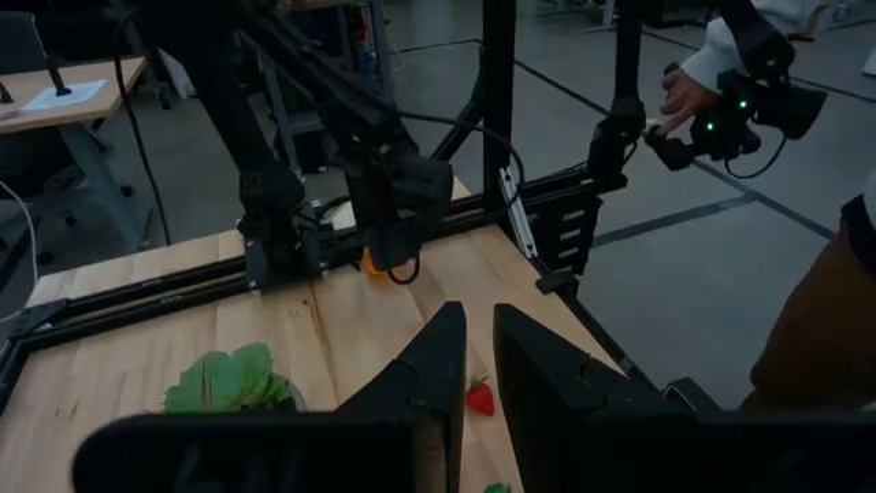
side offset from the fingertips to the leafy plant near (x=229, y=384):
Left 18.9 cm.
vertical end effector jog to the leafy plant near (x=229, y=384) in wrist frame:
Down 17.6 cm.
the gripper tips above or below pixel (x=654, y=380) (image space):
Above.
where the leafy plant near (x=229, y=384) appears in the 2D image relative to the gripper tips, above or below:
Below.
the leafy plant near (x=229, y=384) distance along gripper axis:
21.3 cm.
